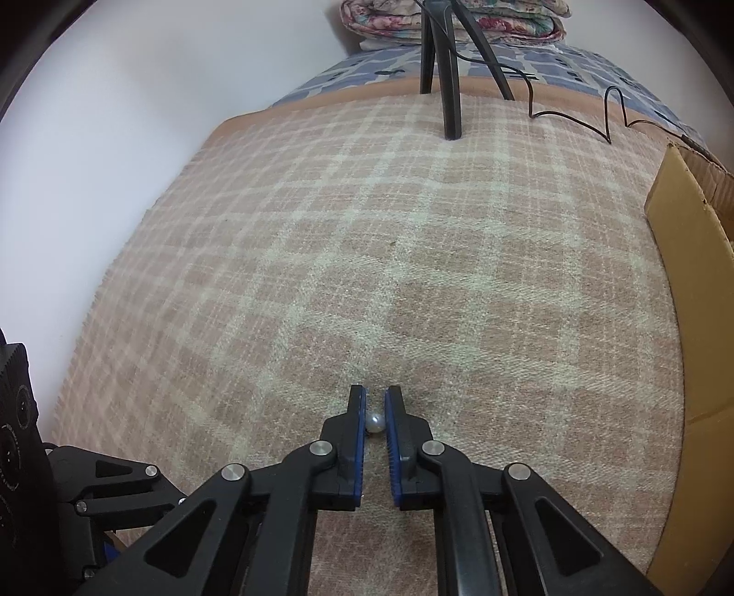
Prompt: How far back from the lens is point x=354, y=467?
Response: about 7.2 centimetres

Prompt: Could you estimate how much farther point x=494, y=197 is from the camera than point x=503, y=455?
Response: about 6.3 centimetres

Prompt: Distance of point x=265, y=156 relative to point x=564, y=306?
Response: about 33.9 centimetres

